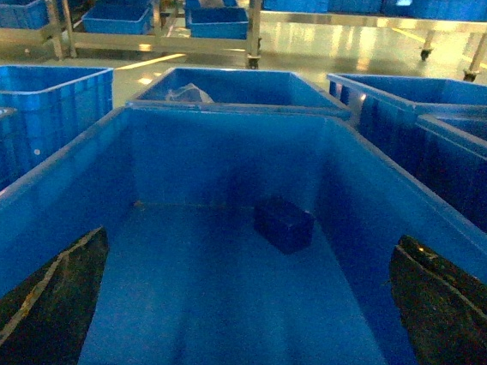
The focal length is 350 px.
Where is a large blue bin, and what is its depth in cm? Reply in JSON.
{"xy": [268, 91], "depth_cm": 96.1}
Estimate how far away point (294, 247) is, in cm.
44.8
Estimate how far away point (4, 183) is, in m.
0.46
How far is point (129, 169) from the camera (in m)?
0.51
